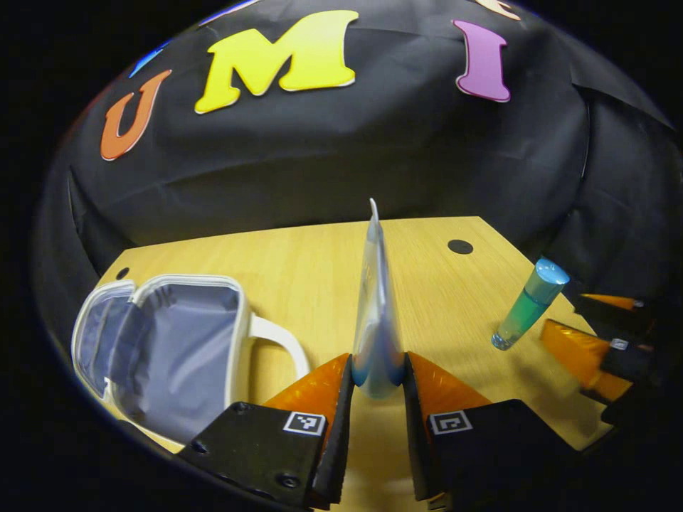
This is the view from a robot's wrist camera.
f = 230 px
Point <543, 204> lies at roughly 17.1 inches from the camera.
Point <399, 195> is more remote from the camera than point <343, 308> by 6.3 inches.
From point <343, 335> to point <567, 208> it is 29.1 inches.
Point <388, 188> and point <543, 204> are 18.7 inches apart.
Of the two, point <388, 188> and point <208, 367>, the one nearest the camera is point <208, 367>.
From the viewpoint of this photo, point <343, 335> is 10.0 inches away.
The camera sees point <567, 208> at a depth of 15.9 inches.
